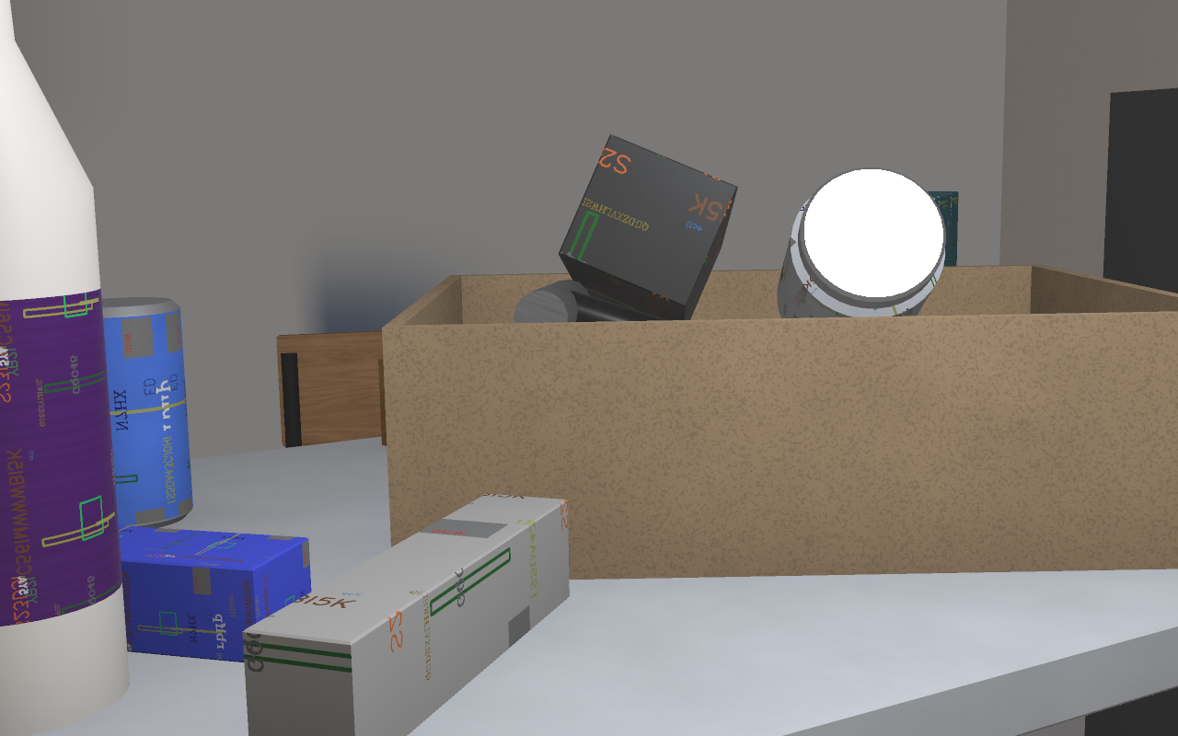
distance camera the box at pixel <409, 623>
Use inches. The depth is 17.5 in.
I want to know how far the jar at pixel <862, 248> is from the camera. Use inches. Depth: 27.6 in.
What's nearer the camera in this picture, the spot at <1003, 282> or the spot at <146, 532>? Looks like the spot at <146, 532>.
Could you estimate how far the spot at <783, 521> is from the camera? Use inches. 24.0 in or so.
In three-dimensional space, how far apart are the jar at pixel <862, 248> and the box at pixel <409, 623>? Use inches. They're about 14.3 in apart.
